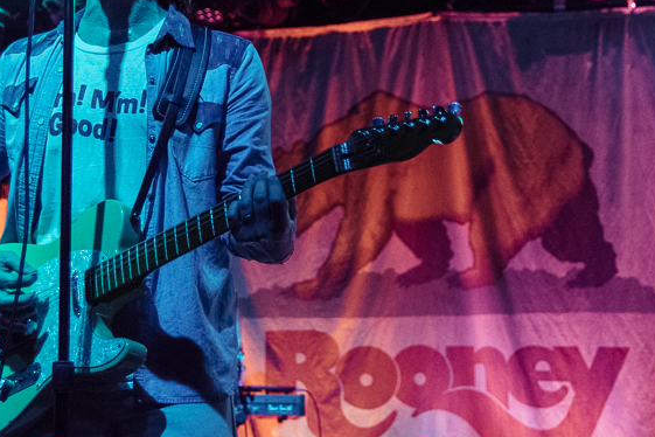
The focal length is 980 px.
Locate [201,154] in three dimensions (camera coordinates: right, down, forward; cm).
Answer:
(-28, -14, 214)

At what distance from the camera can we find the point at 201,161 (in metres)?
2.14

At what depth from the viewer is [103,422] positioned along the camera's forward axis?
6.35ft

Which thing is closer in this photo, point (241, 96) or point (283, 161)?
point (241, 96)

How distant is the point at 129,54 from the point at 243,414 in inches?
147

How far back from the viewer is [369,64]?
23.2 ft

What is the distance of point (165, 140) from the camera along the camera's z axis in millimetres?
2099

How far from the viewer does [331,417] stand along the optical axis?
6.63 metres

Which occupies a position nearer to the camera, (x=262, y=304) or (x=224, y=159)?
(x=224, y=159)

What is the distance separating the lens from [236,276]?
272 inches

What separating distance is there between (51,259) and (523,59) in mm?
5350

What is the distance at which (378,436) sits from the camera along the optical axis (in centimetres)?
653

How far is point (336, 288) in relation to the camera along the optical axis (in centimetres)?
681

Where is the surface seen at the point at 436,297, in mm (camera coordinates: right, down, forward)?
(730, 529, 6690)

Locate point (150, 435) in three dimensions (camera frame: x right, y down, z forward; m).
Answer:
(-0.34, 0.42, 1.90)

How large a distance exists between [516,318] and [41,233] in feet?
16.0

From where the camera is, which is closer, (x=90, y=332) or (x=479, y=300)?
(x=90, y=332)

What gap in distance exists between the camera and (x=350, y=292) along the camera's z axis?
6787 mm

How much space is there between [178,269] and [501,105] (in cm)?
514

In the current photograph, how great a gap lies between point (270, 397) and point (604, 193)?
8.57ft

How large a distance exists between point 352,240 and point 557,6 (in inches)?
85.2
